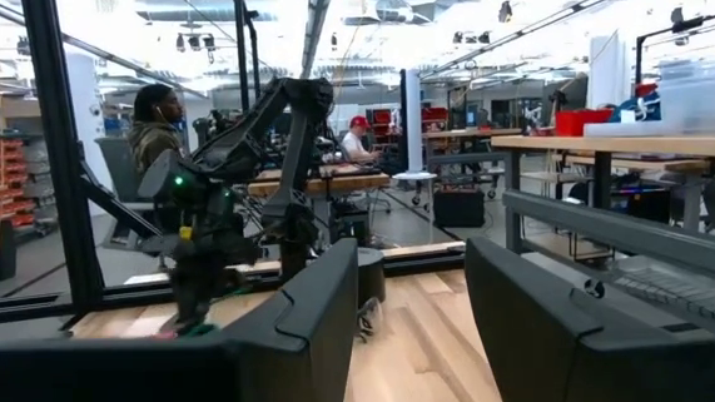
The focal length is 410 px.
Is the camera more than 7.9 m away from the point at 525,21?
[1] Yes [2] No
[2] No
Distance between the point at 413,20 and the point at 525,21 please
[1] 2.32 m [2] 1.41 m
[2] 1.41 m
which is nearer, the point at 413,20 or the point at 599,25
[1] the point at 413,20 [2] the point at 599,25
[2] the point at 599,25
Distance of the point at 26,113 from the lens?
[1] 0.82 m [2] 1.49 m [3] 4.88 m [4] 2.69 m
[3] 4.88 m
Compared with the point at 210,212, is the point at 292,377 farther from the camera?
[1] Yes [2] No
[2] No
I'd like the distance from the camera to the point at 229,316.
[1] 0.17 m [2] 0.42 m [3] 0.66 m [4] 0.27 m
[3] 0.66 m
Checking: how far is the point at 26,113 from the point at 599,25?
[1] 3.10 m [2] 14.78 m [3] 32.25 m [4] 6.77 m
[4] 6.77 m
